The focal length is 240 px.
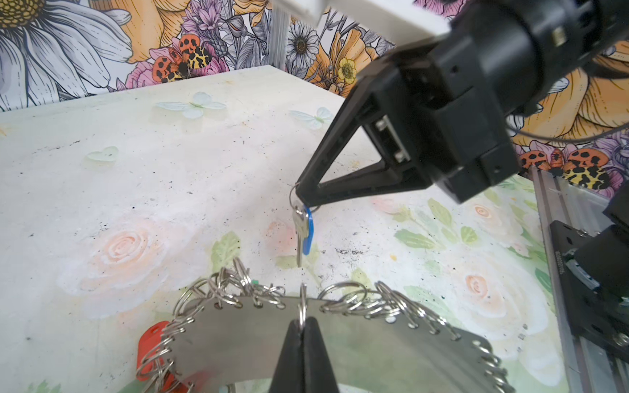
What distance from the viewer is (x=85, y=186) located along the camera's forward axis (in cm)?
26.6

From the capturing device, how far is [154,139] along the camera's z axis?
35.3cm

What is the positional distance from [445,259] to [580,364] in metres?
0.135

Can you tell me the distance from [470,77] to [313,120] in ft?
1.426

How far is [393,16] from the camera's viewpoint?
0.110m

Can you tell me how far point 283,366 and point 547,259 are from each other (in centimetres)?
42.4

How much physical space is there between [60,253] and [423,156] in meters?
0.302

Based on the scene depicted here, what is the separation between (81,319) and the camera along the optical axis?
0.177 meters

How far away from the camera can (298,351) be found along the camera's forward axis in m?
0.076

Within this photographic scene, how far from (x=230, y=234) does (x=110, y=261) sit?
106 millimetres

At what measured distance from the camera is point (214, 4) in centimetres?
55.2

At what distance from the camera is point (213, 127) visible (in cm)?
41.0

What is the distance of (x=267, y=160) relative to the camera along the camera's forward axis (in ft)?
1.224

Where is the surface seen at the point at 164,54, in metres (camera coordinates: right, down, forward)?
(-0.323, -0.285, 0.510)

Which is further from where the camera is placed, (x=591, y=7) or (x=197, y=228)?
(x=197, y=228)

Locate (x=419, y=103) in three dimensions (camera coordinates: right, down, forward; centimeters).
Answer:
(5.0, -4.2, 11.9)

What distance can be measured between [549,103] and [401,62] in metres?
0.589

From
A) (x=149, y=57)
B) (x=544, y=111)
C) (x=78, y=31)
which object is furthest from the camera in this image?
(x=544, y=111)

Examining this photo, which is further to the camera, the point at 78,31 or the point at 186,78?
the point at 186,78

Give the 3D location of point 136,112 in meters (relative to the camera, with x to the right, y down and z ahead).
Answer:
(-0.297, -0.131, 0.393)

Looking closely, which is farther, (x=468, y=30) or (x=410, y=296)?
(x=410, y=296)

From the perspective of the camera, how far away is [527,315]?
271mm

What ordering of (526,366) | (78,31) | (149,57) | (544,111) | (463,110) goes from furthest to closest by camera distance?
(544,111) → (149,57) → (78,31) → (526,366) → (463,110)
